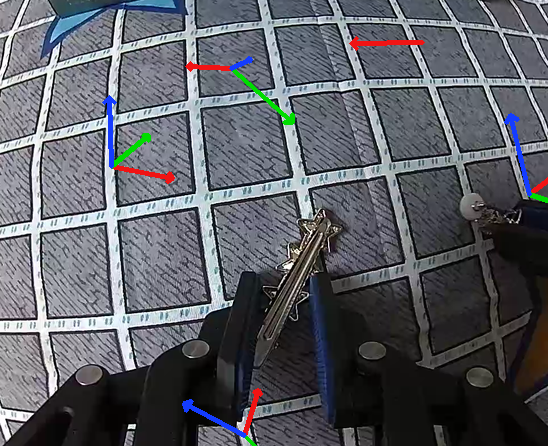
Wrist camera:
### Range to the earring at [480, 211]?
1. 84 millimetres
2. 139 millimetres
2

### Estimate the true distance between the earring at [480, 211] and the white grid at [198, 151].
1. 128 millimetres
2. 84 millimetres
1

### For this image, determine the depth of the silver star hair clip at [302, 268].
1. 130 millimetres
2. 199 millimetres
1

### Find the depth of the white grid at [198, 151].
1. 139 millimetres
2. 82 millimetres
1

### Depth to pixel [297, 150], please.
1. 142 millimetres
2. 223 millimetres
1

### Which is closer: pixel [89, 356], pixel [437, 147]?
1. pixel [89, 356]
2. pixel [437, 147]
1

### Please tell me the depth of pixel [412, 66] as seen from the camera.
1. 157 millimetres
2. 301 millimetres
1

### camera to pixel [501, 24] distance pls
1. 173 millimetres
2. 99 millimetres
1

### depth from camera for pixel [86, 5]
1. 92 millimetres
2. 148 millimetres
2

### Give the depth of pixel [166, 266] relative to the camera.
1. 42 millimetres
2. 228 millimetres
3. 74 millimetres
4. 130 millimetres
4

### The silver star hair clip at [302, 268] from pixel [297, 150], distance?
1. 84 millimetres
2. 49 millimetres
2

